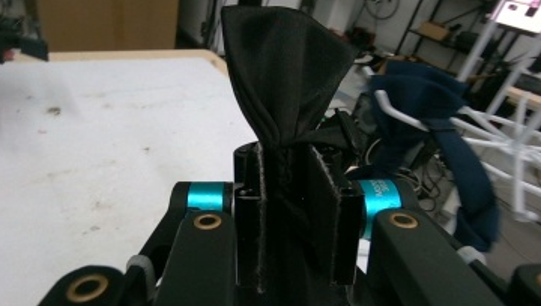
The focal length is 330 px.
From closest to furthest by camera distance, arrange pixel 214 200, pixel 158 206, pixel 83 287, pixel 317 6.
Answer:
pixel 83 287
pixel 214 200
pixel 158 206
pixel 317 6

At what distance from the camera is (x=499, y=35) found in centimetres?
258.0

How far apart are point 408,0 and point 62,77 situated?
325.6 cm

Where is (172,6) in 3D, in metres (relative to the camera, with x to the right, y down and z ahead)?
(-0.601, -0.894, 1.961)

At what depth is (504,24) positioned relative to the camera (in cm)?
140.5

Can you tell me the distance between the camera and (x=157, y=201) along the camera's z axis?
0.365 metres

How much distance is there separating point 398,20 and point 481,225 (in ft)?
11.378

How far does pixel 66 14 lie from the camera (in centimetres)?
166.2

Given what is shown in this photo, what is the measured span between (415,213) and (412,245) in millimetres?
11

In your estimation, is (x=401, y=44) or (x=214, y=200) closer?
(x=214, y=200)

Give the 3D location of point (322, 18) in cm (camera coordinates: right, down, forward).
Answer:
(46.7, -122.4, 301.1)

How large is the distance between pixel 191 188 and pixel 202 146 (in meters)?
0.397

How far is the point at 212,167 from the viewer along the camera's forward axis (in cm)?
44.0

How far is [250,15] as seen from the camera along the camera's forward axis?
9.8cm

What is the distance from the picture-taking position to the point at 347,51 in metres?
0.106

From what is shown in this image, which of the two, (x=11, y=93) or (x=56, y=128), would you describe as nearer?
(x=56, y=128)

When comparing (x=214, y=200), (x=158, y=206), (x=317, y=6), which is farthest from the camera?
(x=317, y=6)

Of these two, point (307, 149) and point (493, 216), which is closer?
point (307, 149)

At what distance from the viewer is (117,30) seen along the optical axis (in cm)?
185.1

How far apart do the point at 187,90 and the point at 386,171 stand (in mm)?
472

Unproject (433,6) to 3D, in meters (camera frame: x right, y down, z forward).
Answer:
(1.452, -1.310, 3.006)

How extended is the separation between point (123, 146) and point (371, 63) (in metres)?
3.057

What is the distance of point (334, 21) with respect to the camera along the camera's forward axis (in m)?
2.985
